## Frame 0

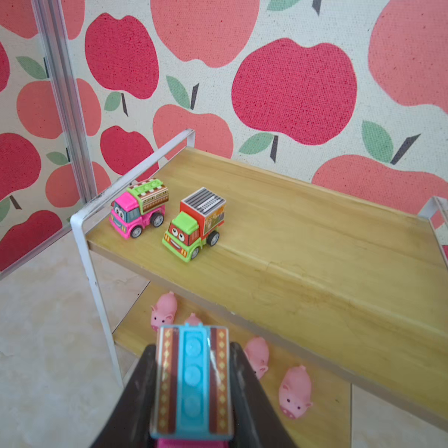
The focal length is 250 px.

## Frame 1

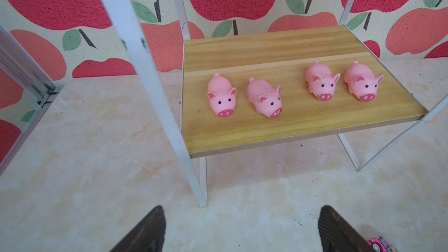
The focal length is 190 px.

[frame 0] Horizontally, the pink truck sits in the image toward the left.
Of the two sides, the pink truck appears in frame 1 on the right.
